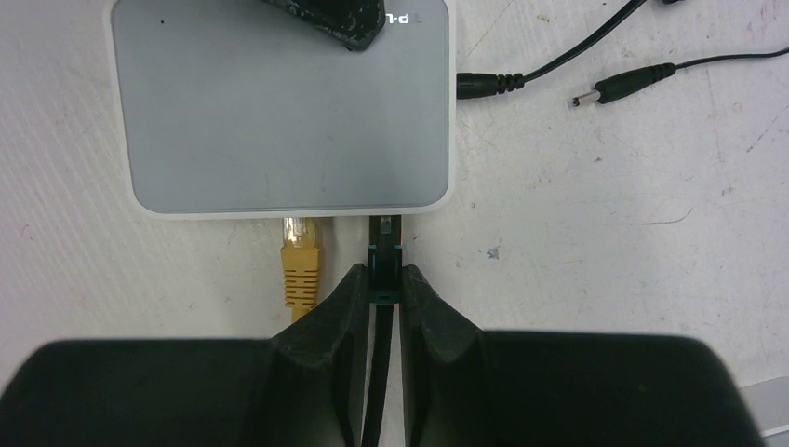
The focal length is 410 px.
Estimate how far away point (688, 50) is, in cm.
14.3
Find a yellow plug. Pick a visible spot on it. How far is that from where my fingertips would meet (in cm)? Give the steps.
Where the fingertips would meet: at (383, 272), depth ≈ 14.9 cm
Yellow plug: at (300, 251), depth ≈ 13.6 cm
Forward = object depth − fingertip depth = 13.6 − 14.9 = -1.3 cm
Right of the fingertips ≈ -2.8 cm
Down from the fingertips ≈ -0.9 cm
Straight-line distance = √(forward² + right² + down²) = √((-1.3)² + (-2.8)² + (-0.9)²) = 3.2 cm
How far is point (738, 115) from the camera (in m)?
0.148
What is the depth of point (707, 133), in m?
0.149
